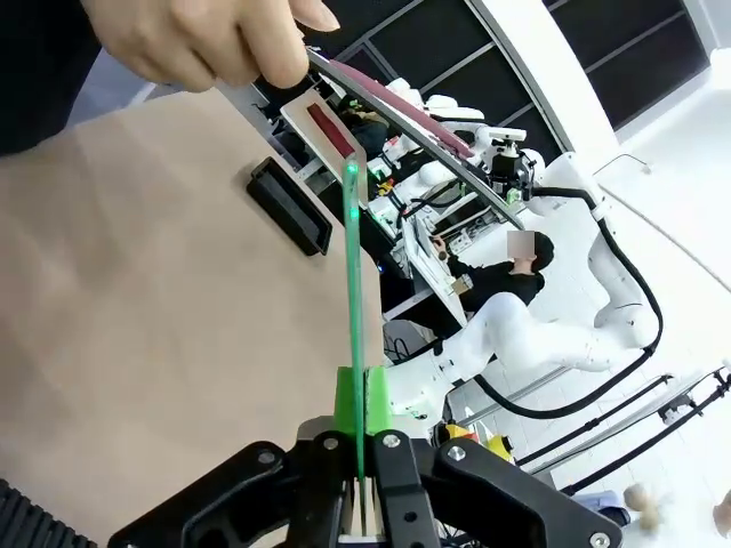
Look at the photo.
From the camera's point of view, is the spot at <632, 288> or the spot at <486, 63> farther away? spot at <486, 63>
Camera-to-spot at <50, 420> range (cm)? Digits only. 21
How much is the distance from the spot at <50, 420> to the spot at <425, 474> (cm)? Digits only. 25
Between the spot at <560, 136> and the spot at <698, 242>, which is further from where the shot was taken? spot at <560, 136>
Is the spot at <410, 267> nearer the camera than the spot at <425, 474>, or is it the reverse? spot at <425, 474>
